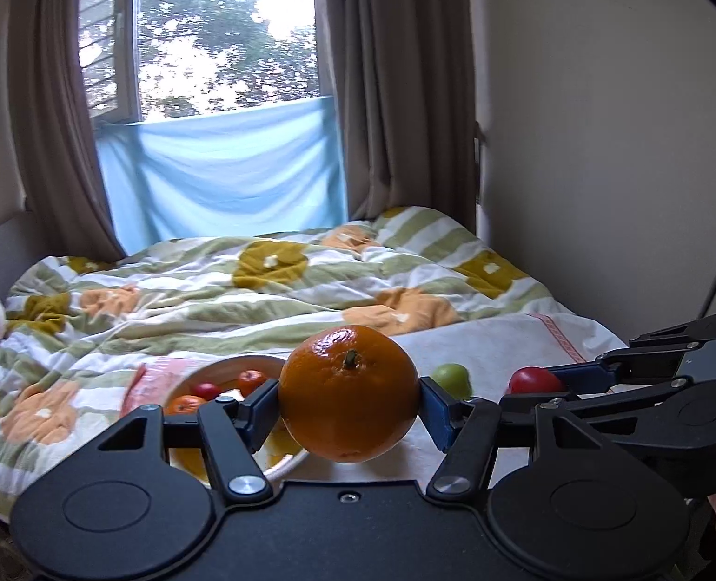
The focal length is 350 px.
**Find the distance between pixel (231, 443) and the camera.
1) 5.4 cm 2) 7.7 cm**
2

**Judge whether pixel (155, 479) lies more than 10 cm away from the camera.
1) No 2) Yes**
1

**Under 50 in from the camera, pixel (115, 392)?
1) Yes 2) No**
1

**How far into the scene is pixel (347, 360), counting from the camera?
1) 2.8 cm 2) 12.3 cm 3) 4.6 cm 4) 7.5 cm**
2

